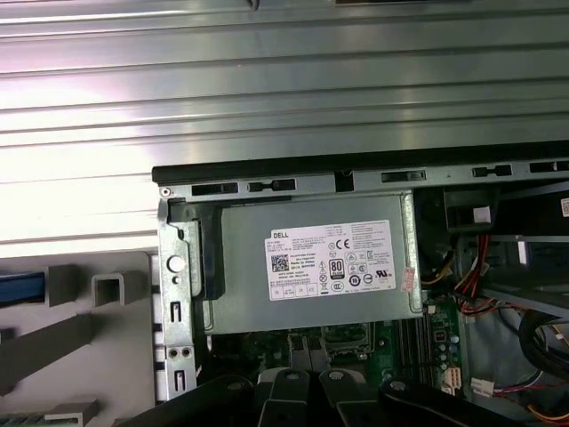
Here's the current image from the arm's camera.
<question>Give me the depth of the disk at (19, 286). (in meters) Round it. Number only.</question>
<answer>0.29</answer>
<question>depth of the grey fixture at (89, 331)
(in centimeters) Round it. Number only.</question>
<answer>35</answer>
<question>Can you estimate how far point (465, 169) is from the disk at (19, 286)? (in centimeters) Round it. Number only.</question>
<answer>35</answer>
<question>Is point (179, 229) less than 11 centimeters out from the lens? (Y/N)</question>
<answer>N</answer>
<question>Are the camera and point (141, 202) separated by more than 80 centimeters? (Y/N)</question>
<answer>N</answer>
